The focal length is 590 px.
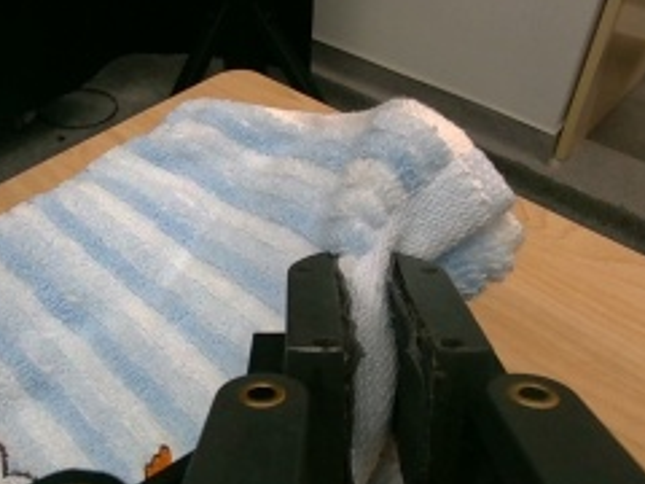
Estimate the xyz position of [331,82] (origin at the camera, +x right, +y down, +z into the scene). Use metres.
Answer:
(0.025, -0.432, 1.602)

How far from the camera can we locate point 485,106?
4.604 feet

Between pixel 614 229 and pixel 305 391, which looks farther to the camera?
pixel 614 229

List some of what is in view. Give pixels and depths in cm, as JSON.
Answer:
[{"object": "striped cloth", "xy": [76, 307], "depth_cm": 14.2}]

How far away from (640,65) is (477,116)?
488mm

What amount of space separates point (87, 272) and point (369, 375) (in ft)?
0.296

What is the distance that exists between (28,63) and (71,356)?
1342 mm

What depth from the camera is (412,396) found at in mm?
83

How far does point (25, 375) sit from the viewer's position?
0.129 metres

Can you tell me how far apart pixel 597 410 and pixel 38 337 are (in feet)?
0.818

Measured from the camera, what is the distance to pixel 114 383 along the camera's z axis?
0.127 metres

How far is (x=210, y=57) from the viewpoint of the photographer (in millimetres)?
1371

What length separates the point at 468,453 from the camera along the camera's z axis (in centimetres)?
7.6

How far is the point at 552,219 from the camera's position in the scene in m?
0.374

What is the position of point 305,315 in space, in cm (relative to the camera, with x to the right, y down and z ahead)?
(-0.3, 1.1, 8.5)

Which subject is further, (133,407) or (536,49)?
(536,49)

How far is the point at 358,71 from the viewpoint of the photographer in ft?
5.139

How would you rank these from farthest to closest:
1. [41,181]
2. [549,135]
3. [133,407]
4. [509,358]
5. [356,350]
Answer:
[549,135]
[41,181]
[509,358]
[133,407]
[356,350]
